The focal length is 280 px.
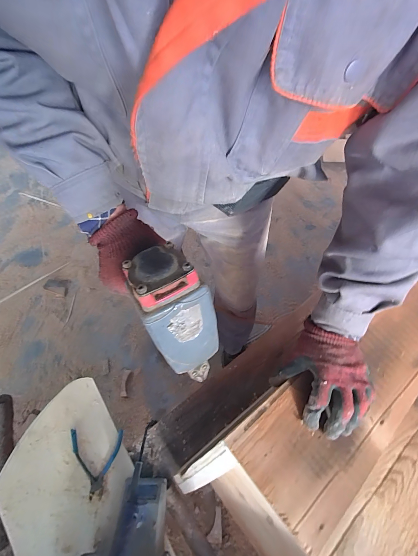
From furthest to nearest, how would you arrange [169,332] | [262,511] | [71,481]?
[71,481] > [262,511] > [169,332]

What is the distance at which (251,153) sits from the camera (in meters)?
0.288

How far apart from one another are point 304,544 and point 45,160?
0.552 meters

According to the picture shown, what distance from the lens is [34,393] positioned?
1109 mm

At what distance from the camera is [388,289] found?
34.2 centimetres

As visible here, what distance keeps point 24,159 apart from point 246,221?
0.412 metres

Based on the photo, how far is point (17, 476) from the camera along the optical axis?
553 mm

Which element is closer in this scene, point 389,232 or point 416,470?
point 389,232

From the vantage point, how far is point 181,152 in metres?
0.243

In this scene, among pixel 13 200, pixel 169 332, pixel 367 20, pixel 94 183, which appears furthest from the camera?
pixel 13 200

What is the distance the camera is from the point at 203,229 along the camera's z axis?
63.5 centimetres

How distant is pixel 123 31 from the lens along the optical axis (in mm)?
172

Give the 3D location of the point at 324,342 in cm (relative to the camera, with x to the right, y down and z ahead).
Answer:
(17.3, 9.7, 41.7)

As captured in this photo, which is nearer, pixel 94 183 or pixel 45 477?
pixel 94 183

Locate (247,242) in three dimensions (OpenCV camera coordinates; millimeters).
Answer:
(90, -82, 651)

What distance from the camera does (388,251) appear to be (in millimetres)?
297

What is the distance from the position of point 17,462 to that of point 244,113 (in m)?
0.738

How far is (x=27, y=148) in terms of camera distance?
300 mm

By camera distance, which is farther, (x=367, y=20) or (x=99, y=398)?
(x=99, y=398)

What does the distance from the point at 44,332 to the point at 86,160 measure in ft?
3.706

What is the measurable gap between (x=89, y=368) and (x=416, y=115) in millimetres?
1255

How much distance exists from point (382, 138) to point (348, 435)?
0.392 meters

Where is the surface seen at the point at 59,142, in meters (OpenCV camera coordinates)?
(-0.166, -0.150, 0.307)
